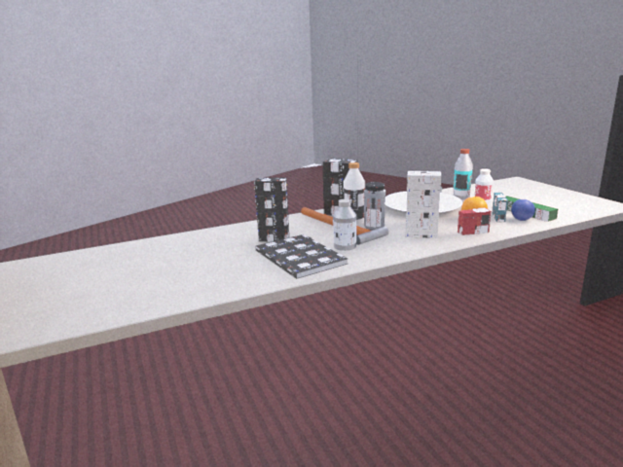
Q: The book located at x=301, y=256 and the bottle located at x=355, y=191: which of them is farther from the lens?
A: The bottle.
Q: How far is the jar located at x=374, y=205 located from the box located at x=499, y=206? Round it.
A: 0.4 m.
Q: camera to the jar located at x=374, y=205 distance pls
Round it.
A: 1.4 m.
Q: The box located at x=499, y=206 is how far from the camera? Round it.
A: 1.5 m.
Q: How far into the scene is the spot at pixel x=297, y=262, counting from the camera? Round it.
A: 1.2 m.
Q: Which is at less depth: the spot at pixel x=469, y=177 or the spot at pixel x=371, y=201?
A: The spot at pixel x=371, y=201.
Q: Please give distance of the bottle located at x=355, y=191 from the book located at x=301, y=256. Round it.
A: 0.3 m.
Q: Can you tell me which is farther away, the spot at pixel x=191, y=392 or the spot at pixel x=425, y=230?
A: The spot at pixel x=191, y=392.
